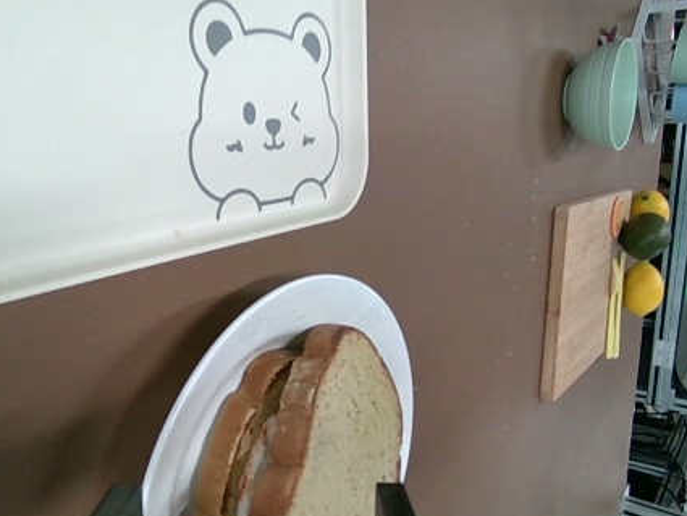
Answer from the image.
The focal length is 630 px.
What depth would a depth sensor at the camera report for the plate at pixel (259, 317)? about 11.3 inches
What depth would a depth sensor at the camera report for the point at (60, 322)? about 9.2 inches
What depth would a depth sensor at the camera report for the point at (314, 63)? about 13.5 inches
What depth would a depth sensor at the camera report for the point at (613, 261)? about 37.0 inches
What depth would a depth sensor at the camera report for the point at (413, 262)? about 18.4 inches
What depth would a depth sensor at the camera report for the point at (367, 190)? about 16.0 inches
